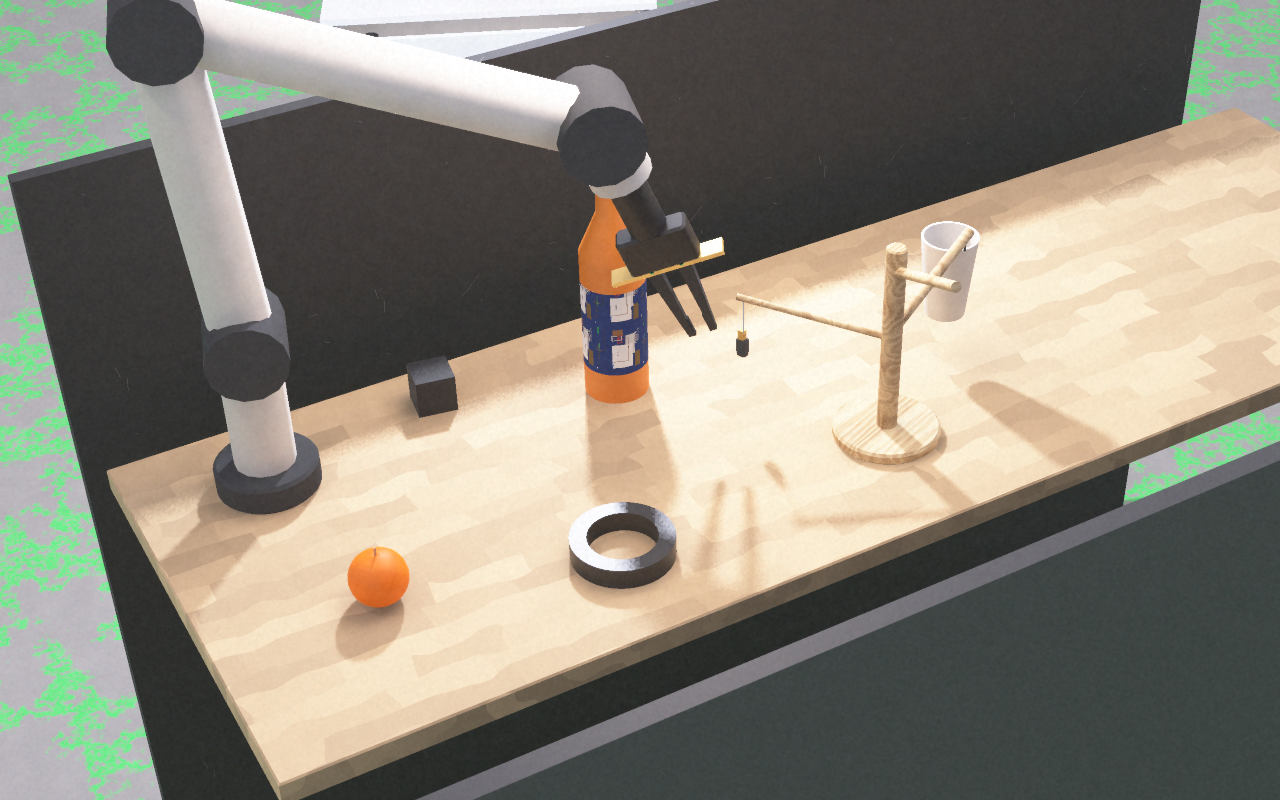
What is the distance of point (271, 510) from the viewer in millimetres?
2070

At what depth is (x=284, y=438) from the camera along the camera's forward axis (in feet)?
6.770

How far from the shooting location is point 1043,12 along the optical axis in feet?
8.723

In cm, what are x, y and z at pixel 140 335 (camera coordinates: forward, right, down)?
(221.0, -57.7, -7.5)

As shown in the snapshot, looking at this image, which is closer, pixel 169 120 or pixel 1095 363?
pixel 169 120

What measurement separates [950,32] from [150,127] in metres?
1.193

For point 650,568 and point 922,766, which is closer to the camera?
point 922,766

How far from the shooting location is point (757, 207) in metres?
2.579

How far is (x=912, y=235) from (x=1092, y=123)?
18.58 inches

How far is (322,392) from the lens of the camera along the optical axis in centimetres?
237.8

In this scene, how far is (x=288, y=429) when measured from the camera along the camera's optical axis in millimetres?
2067

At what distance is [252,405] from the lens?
2.018 m

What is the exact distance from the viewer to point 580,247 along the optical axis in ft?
7.032

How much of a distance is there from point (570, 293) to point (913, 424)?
21.62 inches

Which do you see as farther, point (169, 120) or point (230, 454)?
point (230, 454)

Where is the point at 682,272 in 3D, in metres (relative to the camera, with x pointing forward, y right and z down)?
(2.056, 0.046, -0.137)

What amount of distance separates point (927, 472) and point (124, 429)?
94.1 cm
